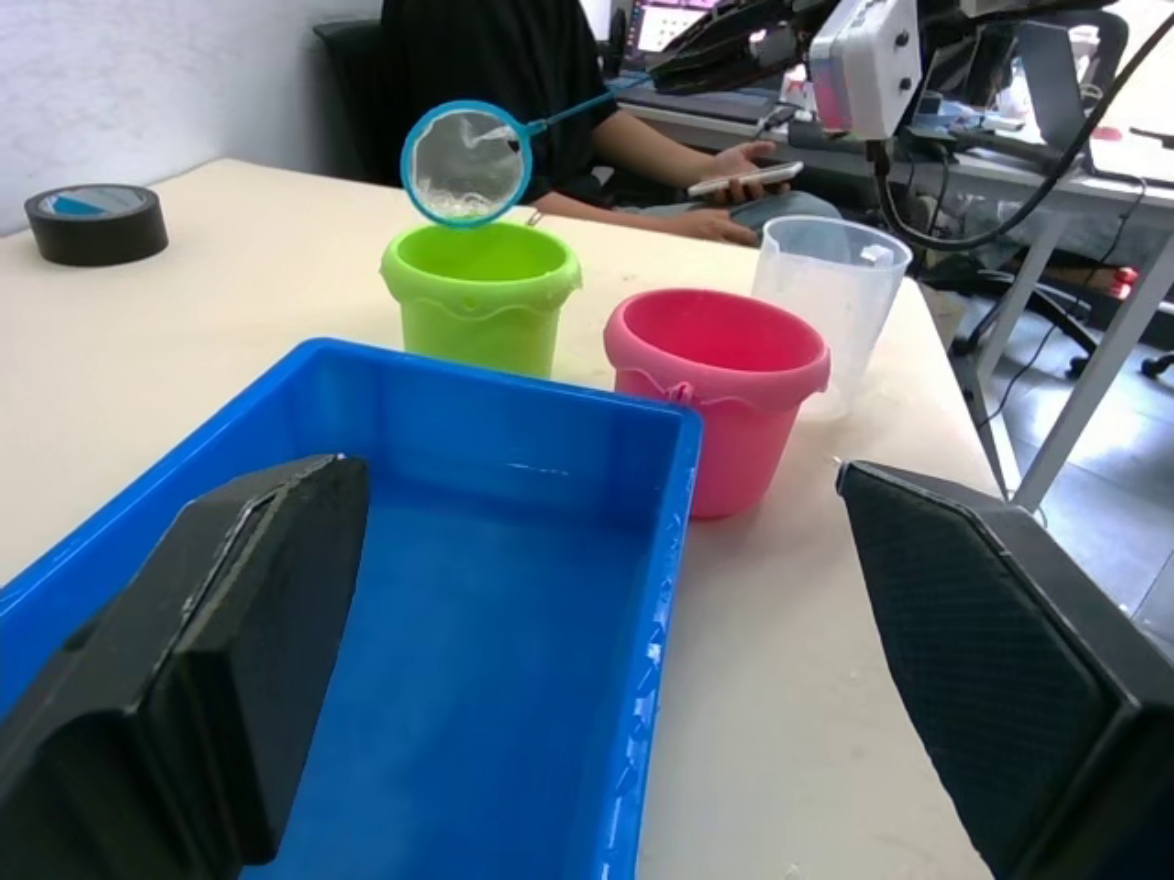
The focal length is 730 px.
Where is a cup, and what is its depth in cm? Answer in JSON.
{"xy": [833, 274], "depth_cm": 39.5}
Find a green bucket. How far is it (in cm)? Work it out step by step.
Location: (483, 292)
Endpoints: (382, 271), (558, 307)
Size in the image = √((558 - 382)² + (307 - 271)²) = 180 px
Physical size ≈ 9.5 cm
Depth = focal length × physical size / size in the image = 730 × 9.5 / 180 = 38.5 cm
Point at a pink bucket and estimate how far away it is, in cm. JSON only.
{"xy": [703, 334], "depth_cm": 41.3}
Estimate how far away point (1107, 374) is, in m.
1.272
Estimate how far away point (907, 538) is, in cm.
8.2
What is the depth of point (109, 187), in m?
0.619
